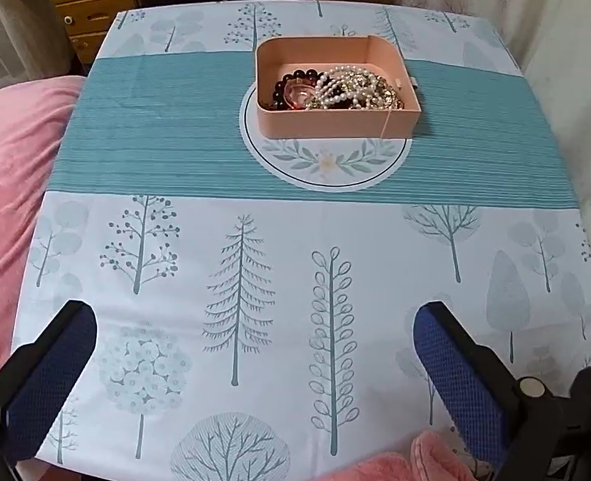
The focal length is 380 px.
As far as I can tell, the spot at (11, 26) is 86.3 centimeters from the camera.
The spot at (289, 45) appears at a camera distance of 42.2 centimeters.
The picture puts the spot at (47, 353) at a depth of 7.5 centimeters.
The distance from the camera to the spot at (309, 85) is 43.0 centimeters.
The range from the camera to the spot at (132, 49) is 46.3 centimeters.
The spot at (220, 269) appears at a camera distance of 34.7 centimeters.
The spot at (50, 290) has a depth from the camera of 32.7 centimeters.
